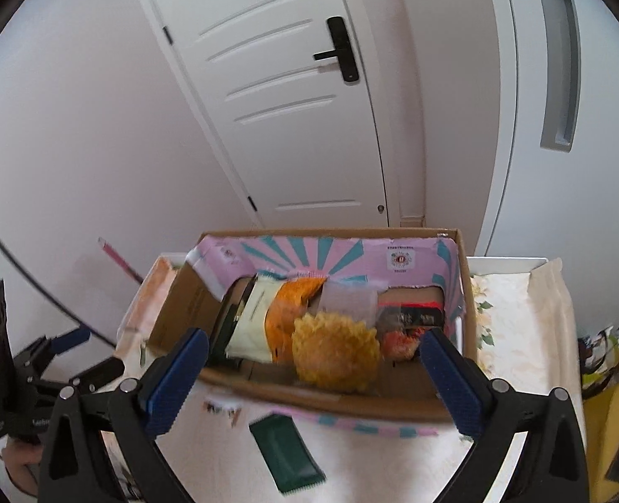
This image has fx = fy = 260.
Please tell me the depth of the dark green packet at pixel [287, 453] as seen from the camera. Answer in centimetres. 20.2 cm
Which sits closer to the camera, the waffle bag at pixel [335, 357] or the surface at [376, 149], in this frame? the waffle bag at pixel [335, 357]
What's the as-the-crow-flies distance from the waffle bag at pixel [335, 357] to the dark green packet at pixel [287, 453], in centimetres? 12.2 cm
I want to know how far the surface at [311, 352] is from the camera. Answer in centimetres. 22.0 cm
